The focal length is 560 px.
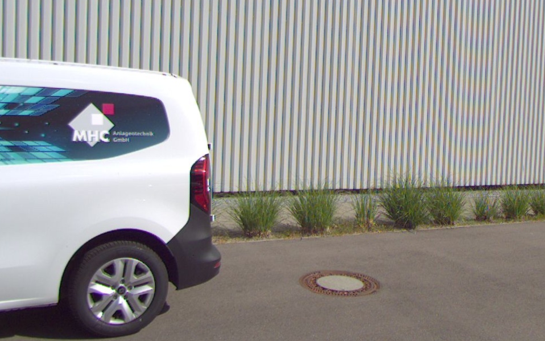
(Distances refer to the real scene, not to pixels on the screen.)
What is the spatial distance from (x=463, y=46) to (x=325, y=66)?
329 centimetres

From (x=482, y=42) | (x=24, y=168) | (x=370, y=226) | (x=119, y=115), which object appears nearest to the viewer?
(x=24, y=168)

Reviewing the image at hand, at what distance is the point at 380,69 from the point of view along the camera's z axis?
1030 centimetres

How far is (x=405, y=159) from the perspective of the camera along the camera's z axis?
10744 mm

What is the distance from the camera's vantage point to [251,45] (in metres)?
9.22

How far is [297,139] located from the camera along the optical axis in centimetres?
979

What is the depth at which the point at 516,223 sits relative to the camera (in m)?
8.14

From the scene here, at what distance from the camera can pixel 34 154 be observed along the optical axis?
147 inches

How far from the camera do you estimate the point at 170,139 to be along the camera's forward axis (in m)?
4.12

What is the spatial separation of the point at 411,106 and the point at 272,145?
303 centimetres

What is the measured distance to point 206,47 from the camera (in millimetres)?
8958

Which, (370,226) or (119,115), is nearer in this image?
(119,115)

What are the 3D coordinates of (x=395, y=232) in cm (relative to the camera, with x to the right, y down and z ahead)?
(163, 78, 731)

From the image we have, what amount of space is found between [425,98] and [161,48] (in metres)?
5.20

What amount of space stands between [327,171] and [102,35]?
4328 mm

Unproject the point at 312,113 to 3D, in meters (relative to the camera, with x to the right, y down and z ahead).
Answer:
(0.72, -0.98, 9.87)

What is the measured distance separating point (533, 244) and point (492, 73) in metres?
5.59

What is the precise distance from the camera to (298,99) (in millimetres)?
9686

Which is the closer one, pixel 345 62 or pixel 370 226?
pixel 370 226

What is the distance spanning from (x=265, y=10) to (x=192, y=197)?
5.88 m

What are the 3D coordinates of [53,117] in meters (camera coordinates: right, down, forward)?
(-1.40, -0.33, 3.76)

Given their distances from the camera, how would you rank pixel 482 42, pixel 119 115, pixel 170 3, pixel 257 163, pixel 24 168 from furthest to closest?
1. pixel 482 42
2. pixel 257 163
3. pixel 170 3
4. pixel 119 115
5. pixel 24 168
